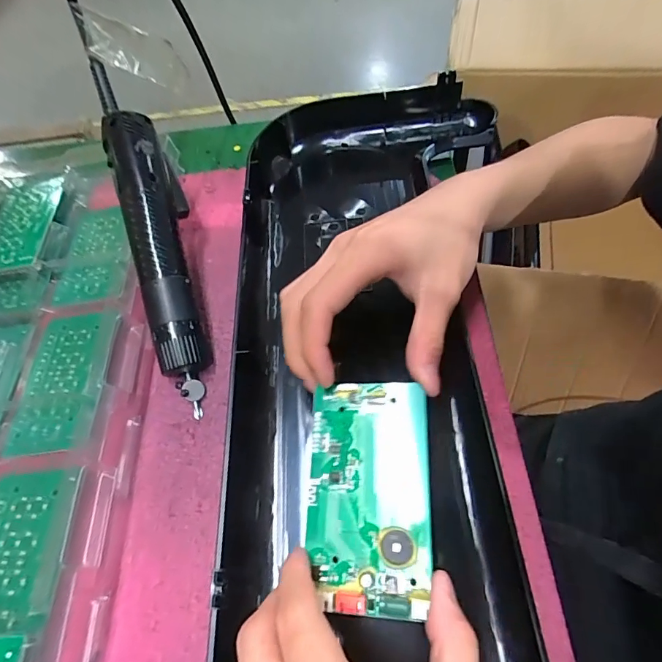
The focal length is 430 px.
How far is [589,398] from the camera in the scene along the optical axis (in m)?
0.662

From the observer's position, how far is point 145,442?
28.1cm

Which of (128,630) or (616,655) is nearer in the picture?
(128,630)

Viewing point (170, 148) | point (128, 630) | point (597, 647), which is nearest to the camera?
point (128, 630)

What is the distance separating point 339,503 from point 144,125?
293 millimetres

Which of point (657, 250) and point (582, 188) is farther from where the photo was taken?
point (657, 250)

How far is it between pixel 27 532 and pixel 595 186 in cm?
44.8

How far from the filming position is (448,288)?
239 millimetres

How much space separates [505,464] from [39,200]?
0.428m

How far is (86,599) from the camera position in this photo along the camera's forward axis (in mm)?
231

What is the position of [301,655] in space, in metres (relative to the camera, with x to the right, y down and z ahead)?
(-0.010, 0.110, 0.147)

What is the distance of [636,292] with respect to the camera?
57.4 centimetres

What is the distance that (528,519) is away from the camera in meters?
0.232

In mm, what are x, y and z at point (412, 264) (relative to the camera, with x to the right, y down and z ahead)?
(43, -36, 230)

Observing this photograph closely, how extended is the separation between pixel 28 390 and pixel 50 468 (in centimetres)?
6.6

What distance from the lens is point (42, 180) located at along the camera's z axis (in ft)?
1.301

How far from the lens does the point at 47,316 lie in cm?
33.4

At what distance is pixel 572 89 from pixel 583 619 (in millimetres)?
919

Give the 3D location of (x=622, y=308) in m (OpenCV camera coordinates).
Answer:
(0.398, -0.030, 0.591)

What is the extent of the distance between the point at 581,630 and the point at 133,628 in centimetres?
33.5

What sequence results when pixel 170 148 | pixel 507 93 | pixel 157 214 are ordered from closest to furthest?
pixel 157 214 < pixel 170 148 < pixel 507 93

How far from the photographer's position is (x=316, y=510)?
0.708ft

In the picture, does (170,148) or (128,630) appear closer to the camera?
(128,630)
